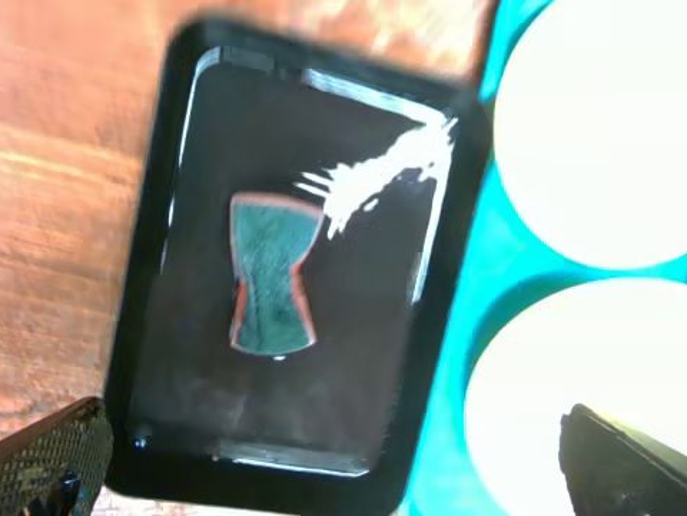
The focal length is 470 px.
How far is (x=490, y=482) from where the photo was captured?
1.079 ft

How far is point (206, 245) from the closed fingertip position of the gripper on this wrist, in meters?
0.214

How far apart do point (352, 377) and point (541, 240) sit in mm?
161

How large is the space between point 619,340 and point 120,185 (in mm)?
353

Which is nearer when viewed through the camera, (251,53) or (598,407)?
(251,53)

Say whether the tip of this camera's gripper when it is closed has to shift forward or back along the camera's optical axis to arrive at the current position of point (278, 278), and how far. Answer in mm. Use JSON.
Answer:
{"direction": "forward", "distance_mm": 201}

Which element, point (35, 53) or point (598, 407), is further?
point (598, 407)

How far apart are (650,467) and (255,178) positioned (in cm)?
25.3

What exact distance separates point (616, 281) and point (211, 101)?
29.5 cm

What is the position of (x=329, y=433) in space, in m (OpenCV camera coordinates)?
(-0.009, 0.119, 0.314)

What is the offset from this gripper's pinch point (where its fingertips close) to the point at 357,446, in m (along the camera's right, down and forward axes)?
(0.012, 0.095, 0.223)

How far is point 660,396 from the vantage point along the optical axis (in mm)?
347

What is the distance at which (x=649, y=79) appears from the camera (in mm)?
320

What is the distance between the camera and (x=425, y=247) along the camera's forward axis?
1.016 ft

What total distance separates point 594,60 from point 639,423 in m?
0.264

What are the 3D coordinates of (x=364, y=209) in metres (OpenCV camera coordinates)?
(0.013, -0.031, 0.300)

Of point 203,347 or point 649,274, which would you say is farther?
point 649,274

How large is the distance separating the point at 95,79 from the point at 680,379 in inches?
17.70

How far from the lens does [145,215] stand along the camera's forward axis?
0.270 metres

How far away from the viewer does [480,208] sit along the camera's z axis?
31.4cm

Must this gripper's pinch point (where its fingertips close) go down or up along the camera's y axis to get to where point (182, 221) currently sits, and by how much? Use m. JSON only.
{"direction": "up", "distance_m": 0.056}

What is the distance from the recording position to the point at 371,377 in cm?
31.4

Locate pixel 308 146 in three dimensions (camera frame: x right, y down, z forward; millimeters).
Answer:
(-22, -69, 290)

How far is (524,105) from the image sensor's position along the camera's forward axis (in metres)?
0.306

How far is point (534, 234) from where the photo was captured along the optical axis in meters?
0.322
